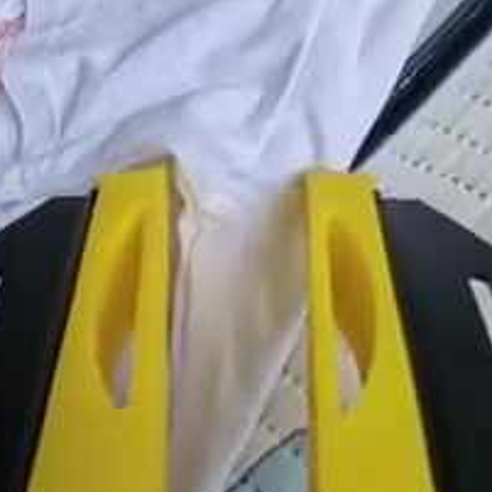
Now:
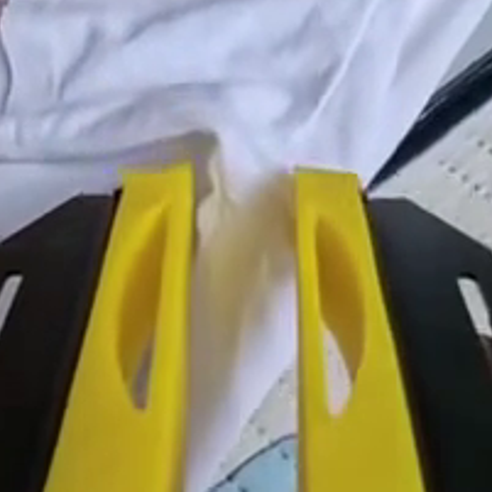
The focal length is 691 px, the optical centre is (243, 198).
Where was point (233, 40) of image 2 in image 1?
[206, 46]
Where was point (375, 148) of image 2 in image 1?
[350, 123]
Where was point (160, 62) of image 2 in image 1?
[143, 83]
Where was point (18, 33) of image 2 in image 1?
[19, 80]
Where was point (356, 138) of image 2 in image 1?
[325, 117]
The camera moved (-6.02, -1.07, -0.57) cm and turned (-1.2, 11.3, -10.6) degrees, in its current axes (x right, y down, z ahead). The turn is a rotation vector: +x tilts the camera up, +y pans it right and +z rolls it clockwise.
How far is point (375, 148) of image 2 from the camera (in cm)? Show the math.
Match in image 1: (350, 123)
Lens distortion: small
Without the rotation = (350, 123) rotated by (1.2, -11.3, 10.6) degrees = (227, 118)
Parallax in x = 227 − 375 = -148 px
Pixels from centre = 227 − 243 = -16 px
Depth = (focal length × move right − pixels from centre × move ahead) ÷ parallax = (691 × (-6.02) − (-16) × (-0.57)) ÷ (-148) = (-4159.82 − 9.12) ÷ (-148) = -4168.94 ÷ (-148) = 28.2 cm
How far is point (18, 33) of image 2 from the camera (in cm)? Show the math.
Match in image 1: (19, 80)
Lens distortion: too large to triangulate
Depth ≈ 36.0 cm
